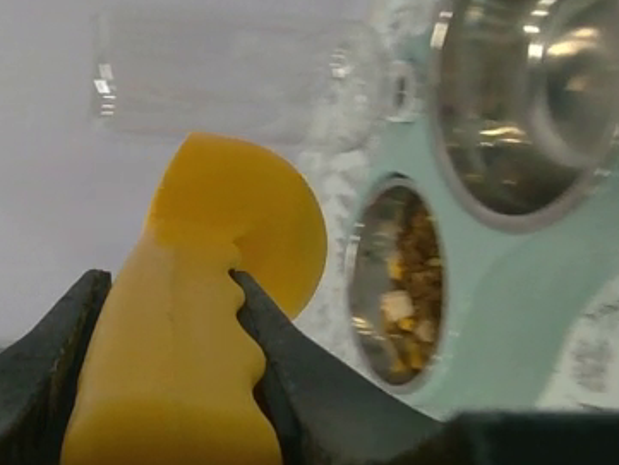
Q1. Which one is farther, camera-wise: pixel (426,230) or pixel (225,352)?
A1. Pixel (426,230).

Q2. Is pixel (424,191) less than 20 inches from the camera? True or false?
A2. True.

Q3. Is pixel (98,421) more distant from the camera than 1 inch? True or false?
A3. True.

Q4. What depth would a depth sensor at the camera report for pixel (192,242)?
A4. About 6.3 inches.

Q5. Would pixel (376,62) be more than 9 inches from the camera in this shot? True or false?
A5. True.

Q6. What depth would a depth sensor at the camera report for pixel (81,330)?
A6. About 4.2 inches.

